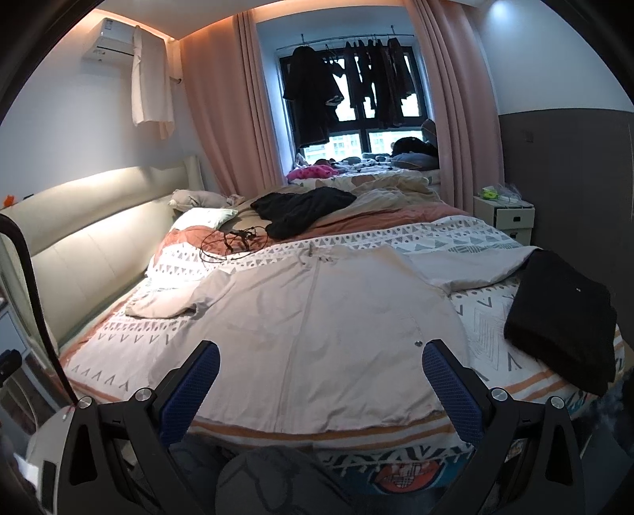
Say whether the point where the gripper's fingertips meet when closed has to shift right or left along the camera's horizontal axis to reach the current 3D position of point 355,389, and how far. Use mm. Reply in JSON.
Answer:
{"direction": "right", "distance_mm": 54}

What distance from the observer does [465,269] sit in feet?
2.12

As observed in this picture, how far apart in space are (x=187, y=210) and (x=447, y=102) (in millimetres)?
2006

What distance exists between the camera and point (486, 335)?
0.40m

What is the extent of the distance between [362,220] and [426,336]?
33.09 inches

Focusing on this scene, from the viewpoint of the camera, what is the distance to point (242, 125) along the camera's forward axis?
156.7 centimetres

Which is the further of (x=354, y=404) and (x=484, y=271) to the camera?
(x=484, y=271)

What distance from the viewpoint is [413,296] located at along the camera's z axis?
0.57m

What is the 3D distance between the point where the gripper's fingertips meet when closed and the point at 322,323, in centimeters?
41.5

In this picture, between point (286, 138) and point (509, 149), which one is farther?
point (286, 138)

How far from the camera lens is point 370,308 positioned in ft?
1.83

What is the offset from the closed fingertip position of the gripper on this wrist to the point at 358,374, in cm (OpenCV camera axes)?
(6.3, 13.3, 25.2)

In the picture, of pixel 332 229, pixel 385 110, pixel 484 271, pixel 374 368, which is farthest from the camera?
pixel 385 110

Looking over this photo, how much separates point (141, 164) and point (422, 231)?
5.756 feet

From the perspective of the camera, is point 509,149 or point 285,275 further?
point 509,149

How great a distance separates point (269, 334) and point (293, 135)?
8.034 ft

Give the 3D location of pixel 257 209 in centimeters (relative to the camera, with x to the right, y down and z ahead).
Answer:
(-39.1, -39.9, 145.6)

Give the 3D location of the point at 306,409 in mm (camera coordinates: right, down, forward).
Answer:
(-21, 207, 331)

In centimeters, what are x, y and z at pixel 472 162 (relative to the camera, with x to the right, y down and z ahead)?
(117.4, -85.1, 147.1)

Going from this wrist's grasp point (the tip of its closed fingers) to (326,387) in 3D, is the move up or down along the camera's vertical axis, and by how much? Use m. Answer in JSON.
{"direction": "down", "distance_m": 0.148}

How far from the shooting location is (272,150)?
166.6 cm

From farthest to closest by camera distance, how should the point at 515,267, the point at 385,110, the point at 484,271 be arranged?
the point at 385,110, the point at 484,271, the point at 515,267

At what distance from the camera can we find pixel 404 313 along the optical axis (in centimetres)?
51.7

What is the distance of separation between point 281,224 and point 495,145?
1814mm

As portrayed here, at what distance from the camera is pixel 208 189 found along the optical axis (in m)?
1.85

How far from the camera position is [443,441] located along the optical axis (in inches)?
10.37

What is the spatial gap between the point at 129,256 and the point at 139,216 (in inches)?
11.18
